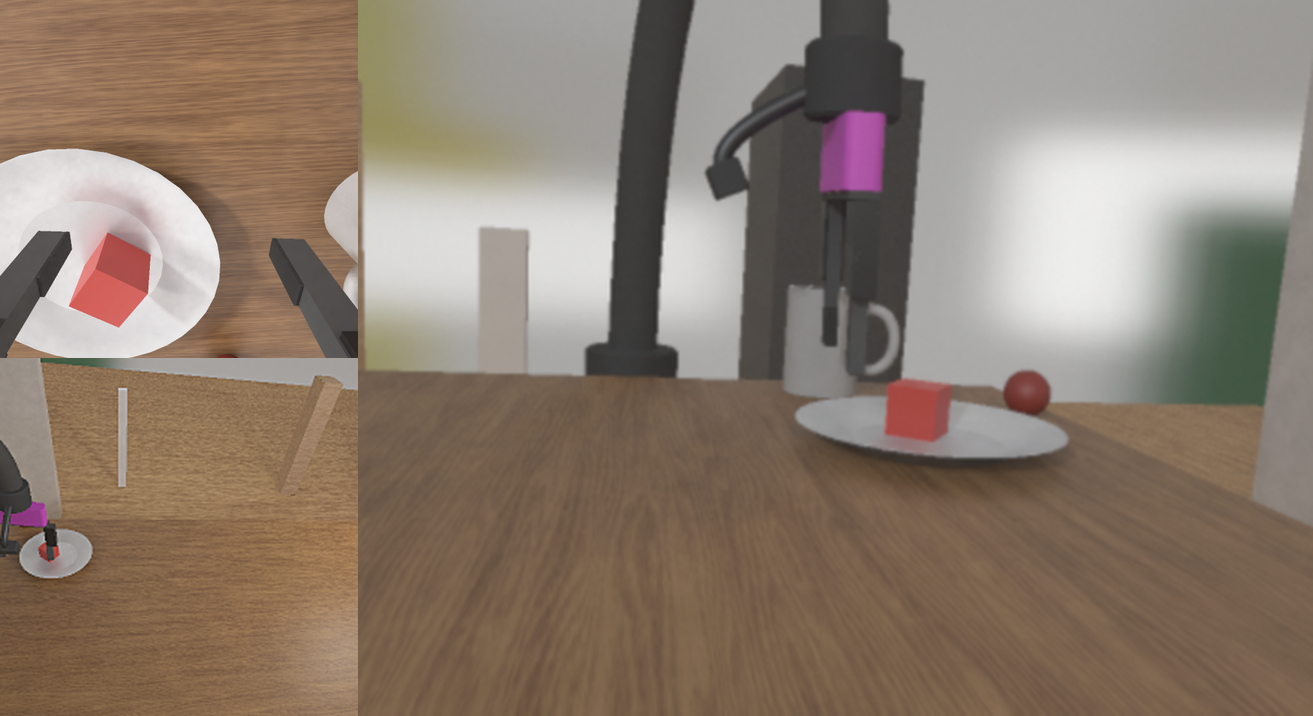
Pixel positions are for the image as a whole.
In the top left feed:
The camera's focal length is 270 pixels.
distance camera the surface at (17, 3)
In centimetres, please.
13.2 cm.
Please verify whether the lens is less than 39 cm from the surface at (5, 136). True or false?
True.
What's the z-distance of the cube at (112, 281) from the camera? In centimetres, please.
15.7 cm.
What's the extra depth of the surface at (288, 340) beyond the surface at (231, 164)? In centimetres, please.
7.4 cm.
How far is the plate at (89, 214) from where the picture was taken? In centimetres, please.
17.9 cm.
